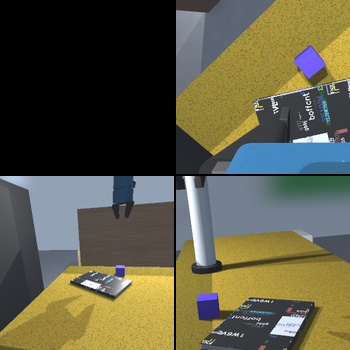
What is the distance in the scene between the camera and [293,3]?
1.064ft

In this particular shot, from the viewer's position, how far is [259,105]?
38.6cm

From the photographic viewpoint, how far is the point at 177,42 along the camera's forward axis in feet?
3.80

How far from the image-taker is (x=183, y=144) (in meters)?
0.84

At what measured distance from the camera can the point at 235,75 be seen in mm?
387

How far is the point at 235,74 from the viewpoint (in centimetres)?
38.7
